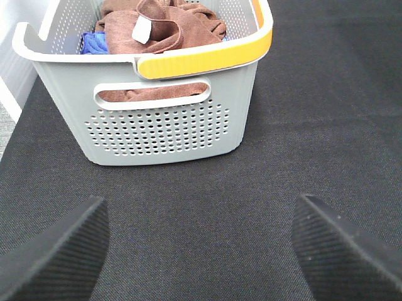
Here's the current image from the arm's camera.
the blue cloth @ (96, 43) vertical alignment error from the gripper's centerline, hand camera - Up by 3.5 cm.
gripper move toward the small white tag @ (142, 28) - Left by 7.9 cm, up by 5.8 cm, forward by 37.5 cm.
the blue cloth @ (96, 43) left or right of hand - Left.
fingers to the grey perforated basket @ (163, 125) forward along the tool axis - 24.3 cm.
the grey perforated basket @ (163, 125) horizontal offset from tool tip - Left by 3.9 cm.
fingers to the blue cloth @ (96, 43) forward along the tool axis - 41.2 cm.
